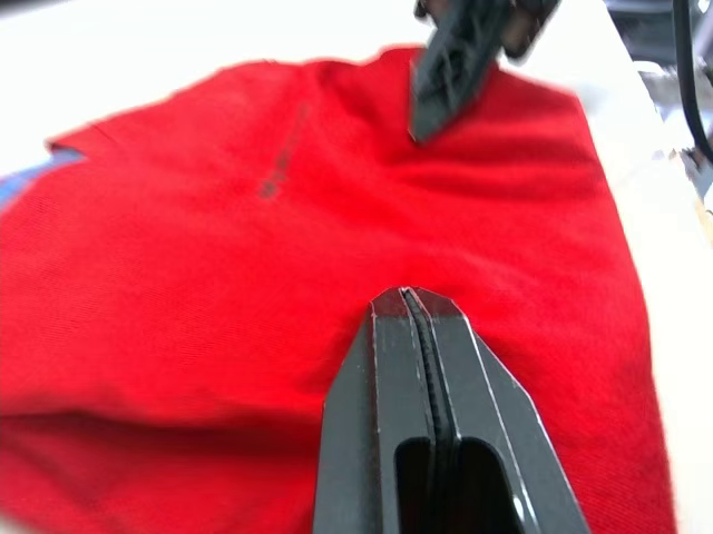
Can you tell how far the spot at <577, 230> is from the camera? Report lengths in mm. That's 131 millimetres.
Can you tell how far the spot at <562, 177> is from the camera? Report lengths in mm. That's 147 millimetres.
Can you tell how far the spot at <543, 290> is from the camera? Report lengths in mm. That's 109 millimetres.
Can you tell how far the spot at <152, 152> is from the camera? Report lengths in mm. That's 165 millimetres.
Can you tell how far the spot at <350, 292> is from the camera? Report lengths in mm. That's 107 millimetres.
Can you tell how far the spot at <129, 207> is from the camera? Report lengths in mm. That's 132 millimetres.
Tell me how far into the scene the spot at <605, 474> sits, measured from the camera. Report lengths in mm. Depth: 75 millimetres.
